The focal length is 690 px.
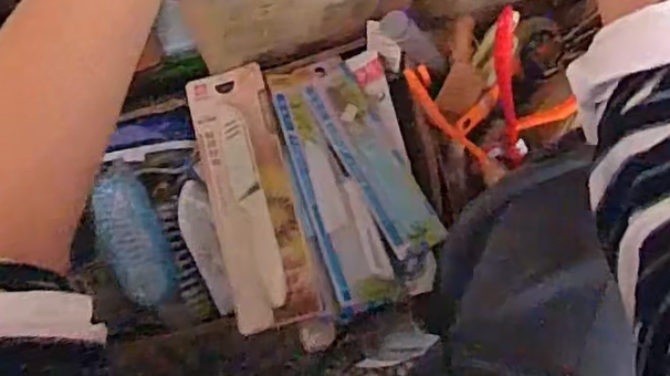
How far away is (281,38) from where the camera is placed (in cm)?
67.6

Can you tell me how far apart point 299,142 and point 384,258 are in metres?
0.143

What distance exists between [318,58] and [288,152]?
123 millimetres

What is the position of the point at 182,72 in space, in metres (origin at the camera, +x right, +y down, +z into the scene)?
(-0.157, -0.119, 0.710)

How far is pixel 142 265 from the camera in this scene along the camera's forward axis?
69.8cm

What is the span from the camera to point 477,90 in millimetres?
742

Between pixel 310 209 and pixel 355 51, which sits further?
pixel 355 51

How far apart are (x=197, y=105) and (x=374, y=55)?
0.636 ft

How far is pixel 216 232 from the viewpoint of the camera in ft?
2.169

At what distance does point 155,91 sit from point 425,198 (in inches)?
11.67

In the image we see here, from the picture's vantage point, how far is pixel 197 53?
71.3 cm

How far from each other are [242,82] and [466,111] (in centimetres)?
24.0

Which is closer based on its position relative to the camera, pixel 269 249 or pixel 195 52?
pixel 269 249

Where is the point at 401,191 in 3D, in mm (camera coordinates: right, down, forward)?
(68, 4, 697)

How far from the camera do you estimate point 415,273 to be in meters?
0.675

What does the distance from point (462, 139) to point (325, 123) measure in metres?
0.153

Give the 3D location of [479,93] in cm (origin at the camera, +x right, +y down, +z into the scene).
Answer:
(15.6, -10.2, 74.4)

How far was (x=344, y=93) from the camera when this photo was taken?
72.1 centimetres

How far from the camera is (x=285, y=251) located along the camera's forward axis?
0.637 metres

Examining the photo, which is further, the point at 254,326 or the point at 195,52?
the point at 195,52

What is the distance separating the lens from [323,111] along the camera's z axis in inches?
27.92
